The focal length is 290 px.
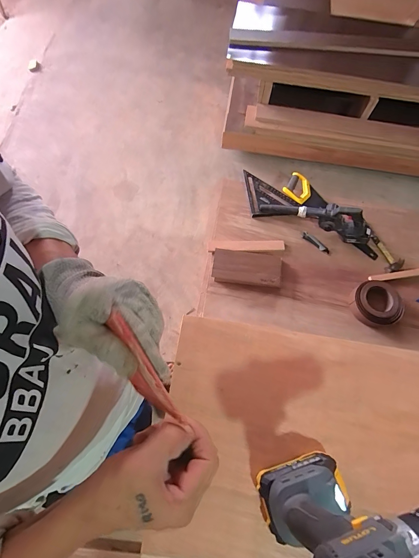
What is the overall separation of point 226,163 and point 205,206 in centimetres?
35.8

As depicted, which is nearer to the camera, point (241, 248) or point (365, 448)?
point (365, 448)

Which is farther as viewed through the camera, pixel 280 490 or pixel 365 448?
pixel 365 448

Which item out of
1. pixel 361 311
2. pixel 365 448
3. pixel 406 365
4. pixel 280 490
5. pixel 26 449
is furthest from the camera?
pixel 361 311

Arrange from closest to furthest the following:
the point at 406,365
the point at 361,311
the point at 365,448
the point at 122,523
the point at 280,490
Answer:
the point at 122,523, the point at 280,490, the point at 365,448, the point at 406,365, the point at 361,311

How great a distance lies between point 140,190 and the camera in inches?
63.93

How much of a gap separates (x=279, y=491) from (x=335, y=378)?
0.192 metres

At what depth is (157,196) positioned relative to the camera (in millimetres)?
1603

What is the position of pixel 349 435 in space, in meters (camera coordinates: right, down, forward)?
(0.216, 0.242, 0.443)

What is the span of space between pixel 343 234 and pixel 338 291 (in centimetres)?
27.0

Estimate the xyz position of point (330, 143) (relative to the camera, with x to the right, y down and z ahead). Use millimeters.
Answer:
(616, -689, 1462)

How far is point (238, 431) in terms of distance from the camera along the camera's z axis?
0.436 meters

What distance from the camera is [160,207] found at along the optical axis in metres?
1.597

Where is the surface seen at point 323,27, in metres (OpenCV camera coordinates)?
(0.564, -1.239, 1.416)

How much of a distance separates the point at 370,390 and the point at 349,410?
0.164ft

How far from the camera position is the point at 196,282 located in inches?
55.99

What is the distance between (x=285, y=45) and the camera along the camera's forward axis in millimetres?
1357

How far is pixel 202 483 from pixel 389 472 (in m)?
0.357

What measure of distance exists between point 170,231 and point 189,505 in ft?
4.674

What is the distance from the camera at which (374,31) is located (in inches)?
54.80

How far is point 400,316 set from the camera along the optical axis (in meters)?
1.158

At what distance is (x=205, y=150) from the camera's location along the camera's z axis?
5.228ft

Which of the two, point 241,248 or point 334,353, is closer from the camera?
point 334,353
